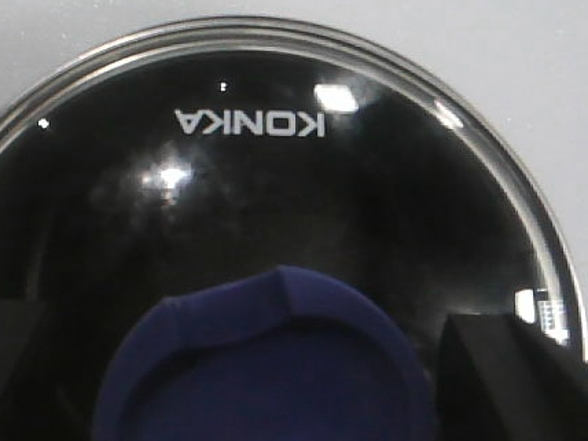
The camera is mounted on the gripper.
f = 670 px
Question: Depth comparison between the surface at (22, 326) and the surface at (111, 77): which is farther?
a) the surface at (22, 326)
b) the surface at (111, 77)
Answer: b

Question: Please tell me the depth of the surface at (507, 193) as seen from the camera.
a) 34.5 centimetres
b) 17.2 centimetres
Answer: b

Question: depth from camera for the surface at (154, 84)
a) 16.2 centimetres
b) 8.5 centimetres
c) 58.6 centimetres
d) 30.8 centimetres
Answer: a

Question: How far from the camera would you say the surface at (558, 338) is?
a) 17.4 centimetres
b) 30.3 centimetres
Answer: a

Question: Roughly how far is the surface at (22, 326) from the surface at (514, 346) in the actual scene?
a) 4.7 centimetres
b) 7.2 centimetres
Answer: b

